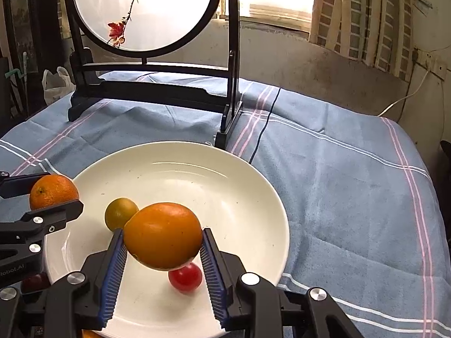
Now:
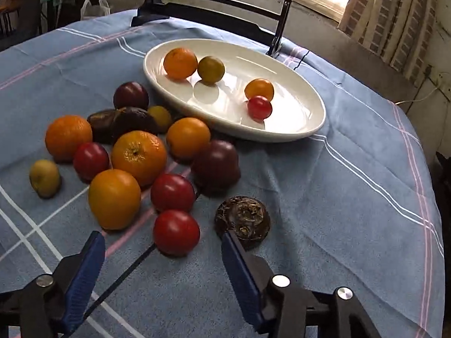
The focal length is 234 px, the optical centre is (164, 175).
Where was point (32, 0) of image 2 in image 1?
[0, 73]
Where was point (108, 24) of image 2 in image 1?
[43, 127]
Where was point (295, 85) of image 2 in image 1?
[252, 190]
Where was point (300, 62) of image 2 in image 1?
[269, 116]
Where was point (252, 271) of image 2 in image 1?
on the gripper
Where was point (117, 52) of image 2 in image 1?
hidden
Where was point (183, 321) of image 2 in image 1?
out of view
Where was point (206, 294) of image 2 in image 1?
out of view
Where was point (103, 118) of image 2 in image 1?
hidden
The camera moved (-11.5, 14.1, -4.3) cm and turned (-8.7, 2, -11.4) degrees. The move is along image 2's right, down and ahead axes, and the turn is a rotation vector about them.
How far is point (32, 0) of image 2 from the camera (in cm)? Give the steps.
In image 1: (0, 73)
Lens distortion: too large to triangulate
Estimated depth ≈ 131.4 cm
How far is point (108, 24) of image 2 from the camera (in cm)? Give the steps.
In image 1: (43, 127)
Lens distortion: too large to triangulate
Estimated depth ≈ 48.0 cm
